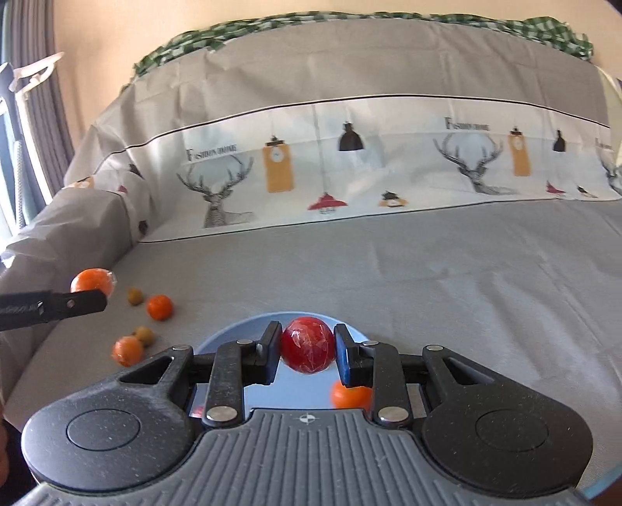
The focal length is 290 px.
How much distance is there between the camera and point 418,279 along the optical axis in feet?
1.22

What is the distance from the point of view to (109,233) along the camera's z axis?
0.47 m

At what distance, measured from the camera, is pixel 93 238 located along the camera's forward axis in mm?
433

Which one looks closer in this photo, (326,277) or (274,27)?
(326,277)

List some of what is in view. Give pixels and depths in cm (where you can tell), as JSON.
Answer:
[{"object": "red fruit", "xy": [309, 344], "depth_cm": 12.2}, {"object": "plate", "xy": [218, 339]}, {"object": "printed backrest", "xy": [350, 162], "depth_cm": 61.3}]

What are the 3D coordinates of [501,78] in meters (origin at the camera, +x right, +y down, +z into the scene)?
(0.488, -0.460, 0.504)

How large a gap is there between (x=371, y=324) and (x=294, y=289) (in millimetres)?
123

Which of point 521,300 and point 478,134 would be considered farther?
point 478,134

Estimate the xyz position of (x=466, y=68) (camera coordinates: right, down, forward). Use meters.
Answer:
(0.382, -0.465, 0.512)

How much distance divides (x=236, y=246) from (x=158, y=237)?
0.23 metres

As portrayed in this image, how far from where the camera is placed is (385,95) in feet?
1.83

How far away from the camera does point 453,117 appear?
0.56 m

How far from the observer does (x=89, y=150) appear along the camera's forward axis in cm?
60.7

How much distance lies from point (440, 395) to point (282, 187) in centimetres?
61.7

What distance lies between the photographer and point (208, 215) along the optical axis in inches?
25.05

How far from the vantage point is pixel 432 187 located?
59.1 centimetres

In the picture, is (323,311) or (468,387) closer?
(468,387)

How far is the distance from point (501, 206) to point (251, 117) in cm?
58.0
